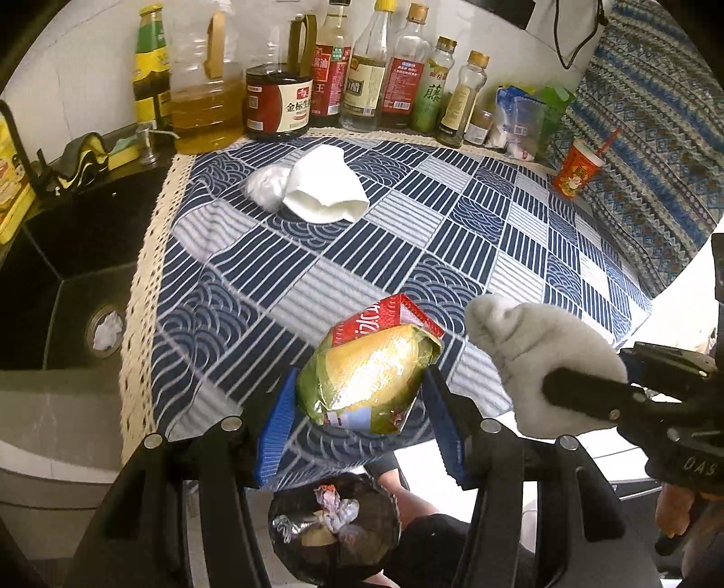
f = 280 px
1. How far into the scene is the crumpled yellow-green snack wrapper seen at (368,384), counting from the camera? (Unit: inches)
4.1 in
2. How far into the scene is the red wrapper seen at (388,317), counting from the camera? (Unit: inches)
4.8 in
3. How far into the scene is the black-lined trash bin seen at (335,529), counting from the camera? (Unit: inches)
16.8 in
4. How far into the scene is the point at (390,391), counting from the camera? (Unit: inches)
4.2 in
